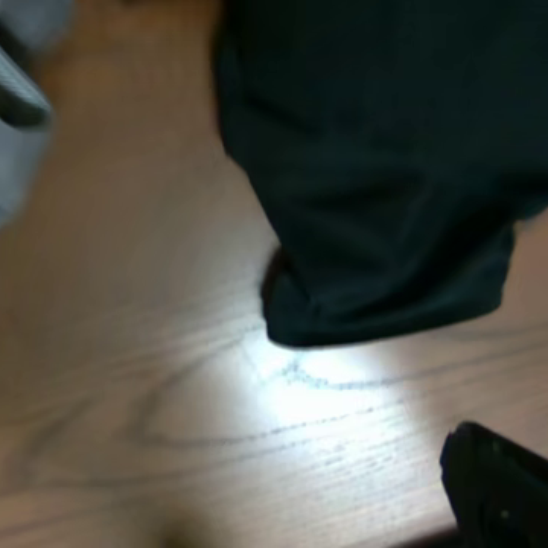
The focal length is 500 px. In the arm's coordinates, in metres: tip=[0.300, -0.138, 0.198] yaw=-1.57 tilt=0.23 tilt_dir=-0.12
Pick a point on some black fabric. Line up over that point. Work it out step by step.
Black fabric: pixel (426, 116)
Where the gripper would land: (201, 249)
Offset right in the image ~ 0.127 m
Offset up in the image ~ 0.080 m
Image right, in the arm's axes = (cos(yaw), sin(yaw)) = (cos(-1.57), sin(-1.57)) = (0.001, -1.000)
Image up, in the arm's axes = (-sin(yaw), cos(yaw)) = (1.000, 0.001)
Move = offset right * image right + offset up * image up = 0.127 * (0.001, -1.000) + 0.080 * (1.000, 0.001) = (0.080, -0.127) m
New position = tip + move = (0.300, -0.138) + (0.080, -0.127) = (0.380, -0.265) m
Length of the move = sqrt(0.080**2 + (-0.127)**2) = 0.150 m
Lined up before moving (within 0.02 m)? 0.150 >= 0.02, so no
